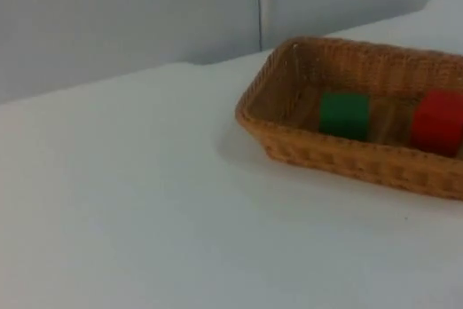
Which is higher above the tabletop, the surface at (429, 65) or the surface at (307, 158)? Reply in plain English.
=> The one that's higher is the surface at (429, 65).
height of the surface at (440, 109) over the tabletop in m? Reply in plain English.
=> Measured up from the tabletop, the surface at (440, 109) is at 0.063 m.
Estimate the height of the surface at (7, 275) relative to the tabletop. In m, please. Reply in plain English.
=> Relative to the tabletop, the height of the surface at (7, 275) is 0.000 m.
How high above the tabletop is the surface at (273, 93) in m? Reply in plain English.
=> Measured up from the tabletop, the surface at (273, 93) is at 0.042 m.
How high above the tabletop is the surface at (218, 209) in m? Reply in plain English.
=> The surface at (218, 209) is 0.000 m above the tabletop.
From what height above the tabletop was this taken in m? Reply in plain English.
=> The lens's height over the tabletop is 0.405 m.
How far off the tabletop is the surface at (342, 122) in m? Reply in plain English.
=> The surface at (342, 122) is 0.057 m above the tabletop.
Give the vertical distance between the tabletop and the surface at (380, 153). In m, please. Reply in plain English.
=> Relative to the tabletop, the height of the surface at (380, 153) is 0.062 m.
